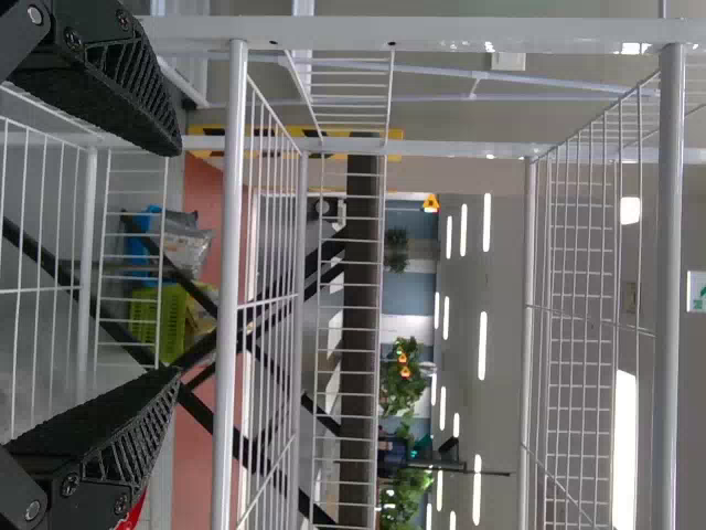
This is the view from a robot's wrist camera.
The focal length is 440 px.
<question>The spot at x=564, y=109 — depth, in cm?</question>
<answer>Approximately 149.1 centimeters.</answer>
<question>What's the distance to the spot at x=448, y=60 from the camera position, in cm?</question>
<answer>Maybe 152.0 centimeters.</answer>
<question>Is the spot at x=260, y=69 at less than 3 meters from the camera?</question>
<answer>Yes.</answer>
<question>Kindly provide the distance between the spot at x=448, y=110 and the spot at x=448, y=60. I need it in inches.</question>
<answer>Around 7.0 inches.</answer>
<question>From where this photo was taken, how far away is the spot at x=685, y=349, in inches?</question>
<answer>Its depth is about 83.4 inches.</answer>
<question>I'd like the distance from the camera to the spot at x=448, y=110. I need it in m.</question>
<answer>1.526 meters.</answer>
